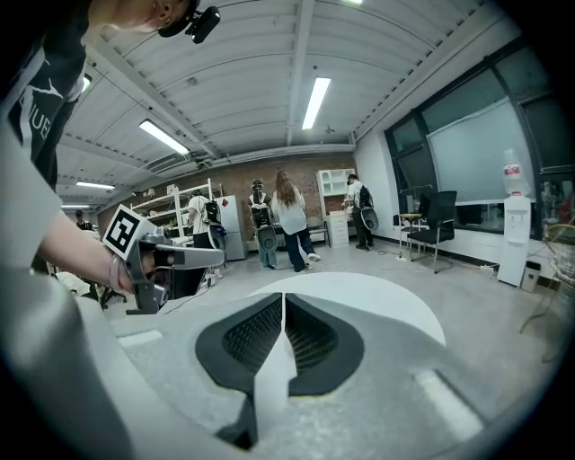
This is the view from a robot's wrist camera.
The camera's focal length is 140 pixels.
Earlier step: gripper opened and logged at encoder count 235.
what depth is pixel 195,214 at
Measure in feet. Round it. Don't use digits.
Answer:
six feet
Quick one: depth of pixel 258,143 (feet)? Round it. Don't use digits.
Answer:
ten feet
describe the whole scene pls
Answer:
A wide fisheye view of a large indoor workspace with a brick back wall, strip lights and big windows on the right. Someone close on the left has a hand-held device with a black and white marker on it, and several other people stand further back near shelves and cabinets. The camera's own black gripper fingers are at the bottom, in front of a round white surface.
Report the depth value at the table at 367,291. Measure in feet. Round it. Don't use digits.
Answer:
one foot
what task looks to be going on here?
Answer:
Someone seems to be using hand-held grippers to record manipulation data, but the exact task isn't clear from this frame.
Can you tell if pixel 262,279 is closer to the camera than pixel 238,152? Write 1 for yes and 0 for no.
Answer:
1
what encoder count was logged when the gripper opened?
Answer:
235 counts
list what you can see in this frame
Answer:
Black gripper fingers, a round white table, several people, shelves, a white cabinet, a fridge, a black office chair, a water dispenser, windows and ceiling lights.
